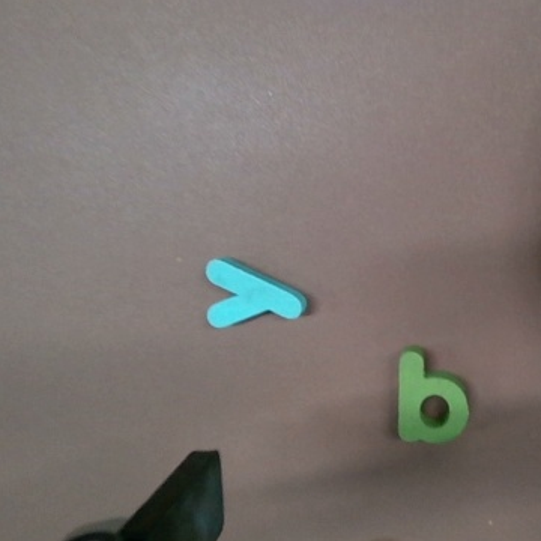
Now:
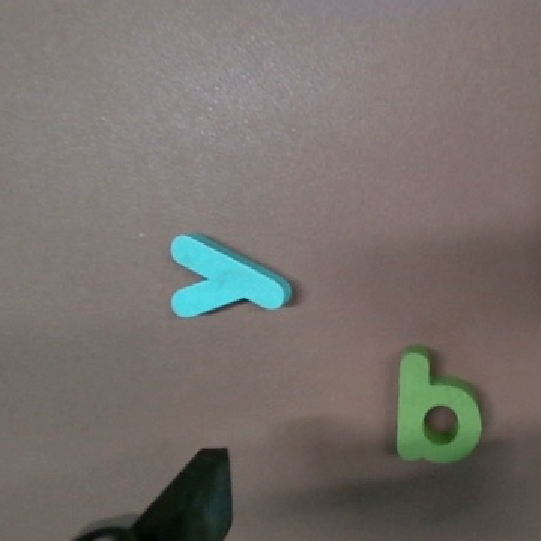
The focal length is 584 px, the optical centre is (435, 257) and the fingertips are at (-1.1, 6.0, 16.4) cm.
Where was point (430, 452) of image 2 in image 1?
[426, 434]
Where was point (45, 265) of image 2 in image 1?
[98, 287]
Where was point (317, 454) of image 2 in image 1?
[330, 440]
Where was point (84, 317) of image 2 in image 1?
[132, 330]
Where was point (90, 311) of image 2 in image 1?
[138, 325]
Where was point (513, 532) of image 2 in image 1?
[498, 501]
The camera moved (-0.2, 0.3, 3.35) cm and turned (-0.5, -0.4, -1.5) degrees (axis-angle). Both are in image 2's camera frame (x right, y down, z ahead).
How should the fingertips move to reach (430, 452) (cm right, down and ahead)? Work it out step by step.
Match in image 1: (426, 434)
Lens distortion: small
Without the rotation = (426, 434) rotated by (0.5, 0.4, 1.5) degrees = (426, 428)
Disparity in y = 428 - 452 = -24 px
Pixels from centre = 428 - 257 = 171 px
Depth = (focal length × move down - pixels from centre × move ahead) / disparity = (584 × 0.3 - 171 × 3.35) / (-24) = (175.2 - 572.85) / (-24) = -397.65 / (-24) = 16.6 cm
Right of the camera = (x - centre x) × depth / focal length = (430 - 435) × 16.6 / 584 = -0.1 cm
Down from the camera = (y - centre y) × depth / focal length = (452 - 257) × 16.6 / 584 = 5.5 cm
Offset = (right, down, depth) - fingertips = (-0.1, 5.5, 16.6) - (-1.1, 6.0, 16.4) = (1.0, -0.5, 0.2) cm
Would closing now pinch that exact spot? yes
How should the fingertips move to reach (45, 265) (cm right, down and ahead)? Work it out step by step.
Match in image 1: (98, 287)
Lens distortion: small
Without the rotation = (98, 287) rotated by (0.5, 0.4, 1.5) degrees = (103, 273)
Disparity in x = 103 - 45 = 58 px
Pixels from centre = 103 - 435 = -332 px
Depth = (focal length × move right - pixels from centre × move ahead) / disparity = (584 × (-0.2) - (-332) × 3.35) / 58 = (-116.8 - (-1112.2)) / 58 = 995.4 / 58 = 17.2 cm
Right of the camera ≈ -11.7 cm
Down from the camera ≈ 0.2 cm
Offset = (right, down, depth) - fingertips = (-11.7, 0.2, 17.2) - (-1.1, 6.0, 16.4) = (-10.6, -5.8, 0.8) cm
Would closing now pinch that exact spot? no
